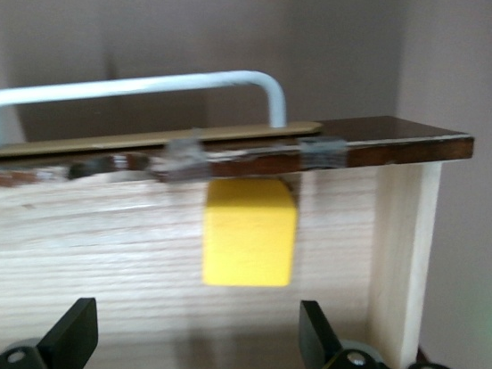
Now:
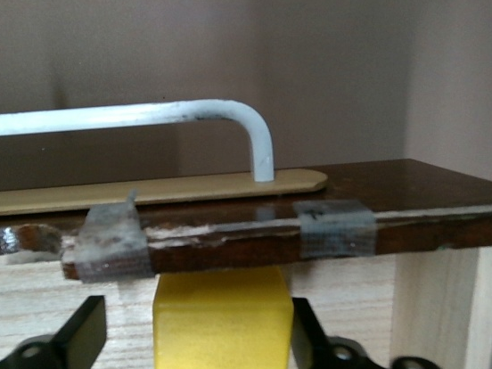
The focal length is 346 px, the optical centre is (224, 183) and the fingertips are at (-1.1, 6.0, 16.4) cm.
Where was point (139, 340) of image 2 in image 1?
[184, 251]
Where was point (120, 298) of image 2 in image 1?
[171, 218]
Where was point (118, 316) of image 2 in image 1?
[169, 232]
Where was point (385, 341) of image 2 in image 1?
[367, 255]
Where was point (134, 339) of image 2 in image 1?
[181, 249]
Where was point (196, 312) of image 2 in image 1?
[233, 213]
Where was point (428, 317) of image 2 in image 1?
[393, 228]
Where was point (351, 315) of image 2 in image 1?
[342, 234]
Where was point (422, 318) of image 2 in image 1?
[390, 231]
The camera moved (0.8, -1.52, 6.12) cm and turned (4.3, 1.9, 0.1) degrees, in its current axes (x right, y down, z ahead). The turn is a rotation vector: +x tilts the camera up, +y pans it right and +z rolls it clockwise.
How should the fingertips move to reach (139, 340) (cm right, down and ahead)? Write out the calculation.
In image 1: (184, 251)
Lens distortion: small
Without the rotation = (184, 251) rotated by (-4.3, -1.9, -0.1) degrees = (172, 279)
Parallax in y = 279 - 340 = -61 px
Pixels from centre = 279 - 183 = 96 px
Depth = (focal length * move down - pixels from centre * move ahead) / parallax = (346 * (-1.52) - 96 * 6.12) / (-61) = (-525.92 - 587.52) / (-61) = -1113.44 / (-61) = 18.3 cm
Right of the camera = (x - centre x) * depth / focal length = (139 - 224) * 18.3 / 346 = -4.5 cm
Down from the camera = (y - centre y) * depth / focal length = (340 - 183) * 18.3 / 346 = 8.3 cm
Offset = (right, down, depth) - fingertips = (-4.5, 8.3, 18.3) - (-1.1, 6.0, 16.4) = (-3.4, 2.3, 1.9) cm
Between the fingers? no
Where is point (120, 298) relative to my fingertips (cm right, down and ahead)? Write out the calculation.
In image 1: (171, 218)
Lens distortion: small
Without the rotation = (171, 218) rotated by (-4.3, -1.9, -0.1) degrees = (159, 245)
Parallax in y = 245 - 298 = -53 px
Pixels from centre = 245 - 183 = 62 px
Depth = (focal length * move down - pixels from centre * move ahead) / parallax = (346 * (-1.52) - 62 * 6.12) / (-53) = (-525.92 - 379.44) / (-53) = -905.36 / (-53) = 17.1 cm
Right of the camera = (x - centre x) * depth / focal length = (120 - 224) * 17.1 / 346 = -5.1 cm
Down from the camera = (y - centre y) * depth / focal length = (298 - 183) * 17.1 / 346 = 5.7 cm
Offset = (right, down, depth) - fingertips = (-5.1, 5.7, 17.1) - (-1.1, 6.0, 16.4) = (-4.0, -0.3, 0.7) cm
Between the fingers? maybe
